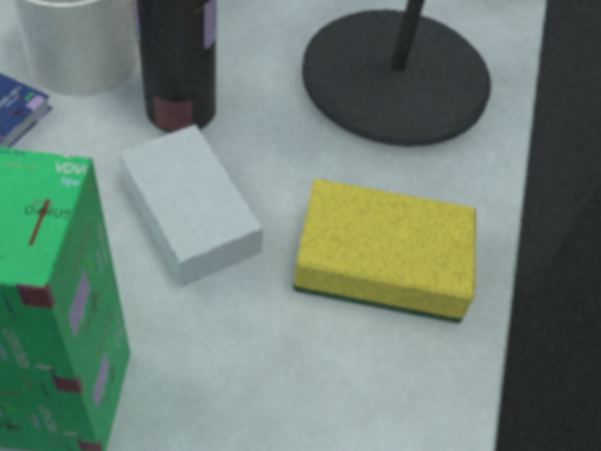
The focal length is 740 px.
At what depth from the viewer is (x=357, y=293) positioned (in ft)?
1.50

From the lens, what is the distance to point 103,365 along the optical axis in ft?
1.20

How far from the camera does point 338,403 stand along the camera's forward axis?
0.43m

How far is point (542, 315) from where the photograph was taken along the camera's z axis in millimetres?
1232

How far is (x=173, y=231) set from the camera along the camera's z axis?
0.45 m

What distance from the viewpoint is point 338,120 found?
1.789 ft

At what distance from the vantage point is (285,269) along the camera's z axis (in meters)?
0.48

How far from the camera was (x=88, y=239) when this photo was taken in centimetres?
30.6

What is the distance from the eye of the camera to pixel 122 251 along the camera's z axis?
0.47 metres
